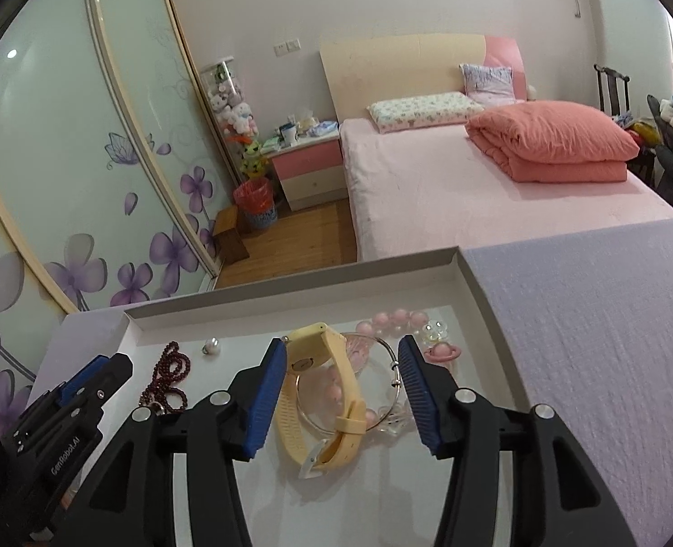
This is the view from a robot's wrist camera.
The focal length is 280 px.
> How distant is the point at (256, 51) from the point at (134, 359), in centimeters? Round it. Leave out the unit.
202
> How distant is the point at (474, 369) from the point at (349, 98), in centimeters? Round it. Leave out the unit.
190
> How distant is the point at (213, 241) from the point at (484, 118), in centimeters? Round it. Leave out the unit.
161
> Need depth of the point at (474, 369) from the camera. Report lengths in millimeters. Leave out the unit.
150
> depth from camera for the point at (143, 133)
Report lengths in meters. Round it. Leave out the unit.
0.99
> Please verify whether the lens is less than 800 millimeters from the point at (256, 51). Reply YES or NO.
NO
